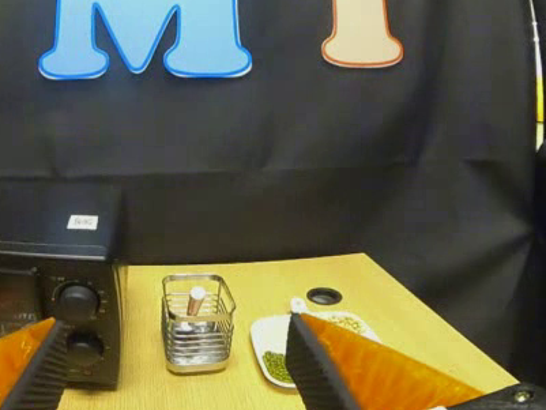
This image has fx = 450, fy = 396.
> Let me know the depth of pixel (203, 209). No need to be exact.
69 cm.
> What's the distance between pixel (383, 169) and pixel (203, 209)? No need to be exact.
Best guess: 32 cm.
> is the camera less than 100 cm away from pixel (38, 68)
yes
